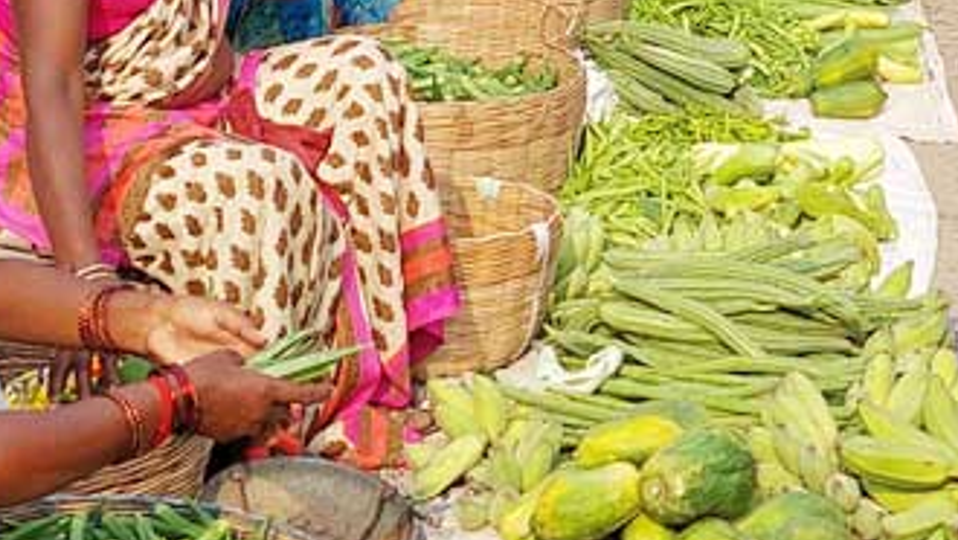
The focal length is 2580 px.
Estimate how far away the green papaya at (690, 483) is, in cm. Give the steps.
Edges: (639, 476), (756, 476)
Physical size ≈ 18.2 cm
Apparent size = 756 - 639 = 117 px
Distance from the camera = focal length * physical size / apparent size = 2580 * 18.2 / 117 = 401.3 cm
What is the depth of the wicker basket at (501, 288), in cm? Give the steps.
Edges: (500, 179), (488, 373)
Physical size ≈ 36.0 cm
Apparent size = sqrt((500 - 488)^2 + (373 - 179)^2) = 194 px
Distance from the camera = focal length * physical size / apparent size = 2580 * 36.0 / 194 = 478.8 cm
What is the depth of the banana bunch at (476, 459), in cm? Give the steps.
Edges: (413, 452), (562, 451)
Physical size ≈ 25.4 cm
Apparent size = sqrt((562 - 413)^2 + (452 - 451)^2) = 149 px
Distance from the camera = focal length * physical size / apparent size = 2580 * 25.4 / 149 = 439.8 cm
